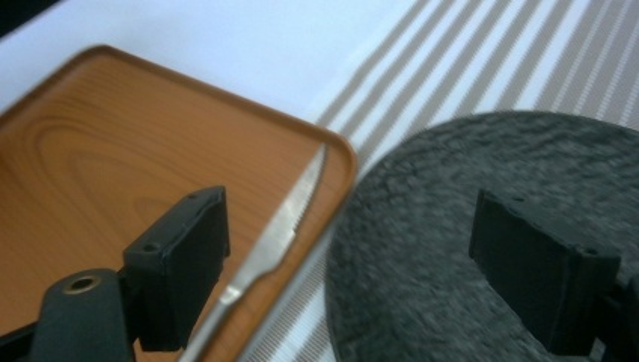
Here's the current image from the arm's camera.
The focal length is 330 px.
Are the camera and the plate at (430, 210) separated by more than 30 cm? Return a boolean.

False

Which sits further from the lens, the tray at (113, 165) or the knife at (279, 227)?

tray

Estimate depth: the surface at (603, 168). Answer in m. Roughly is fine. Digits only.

0.18

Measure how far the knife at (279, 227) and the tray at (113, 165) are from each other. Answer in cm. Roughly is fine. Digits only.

17

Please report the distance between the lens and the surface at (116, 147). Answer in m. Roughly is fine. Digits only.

0.29

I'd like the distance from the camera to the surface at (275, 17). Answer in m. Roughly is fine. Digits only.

0.36

